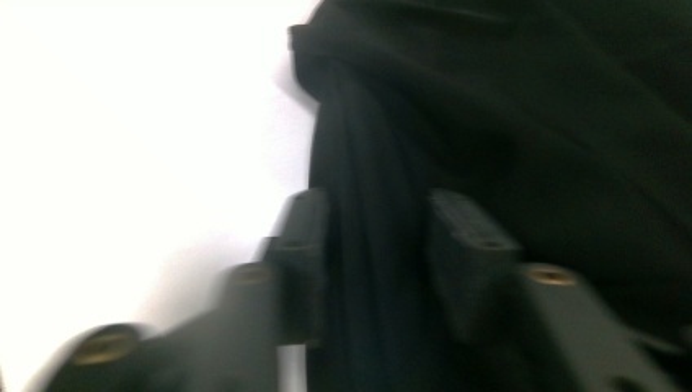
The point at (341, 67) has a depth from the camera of 0.157 m.
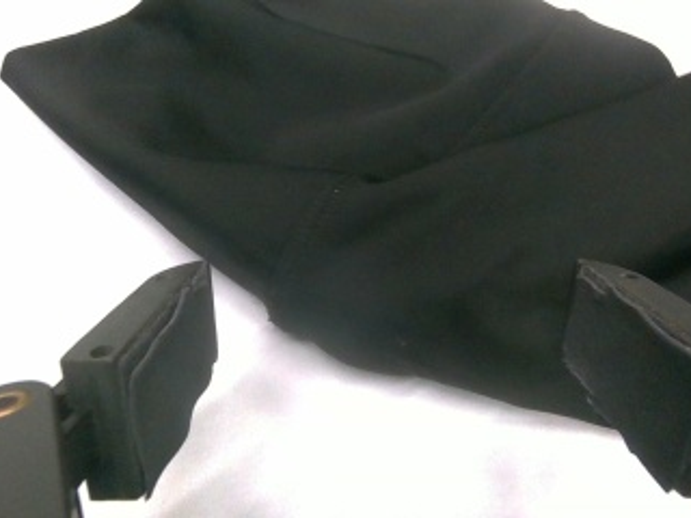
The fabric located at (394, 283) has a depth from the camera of 0.160 m.
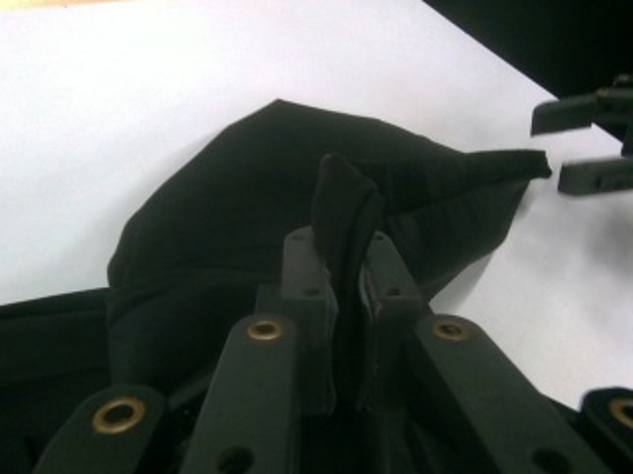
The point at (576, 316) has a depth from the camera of 0.281 m.
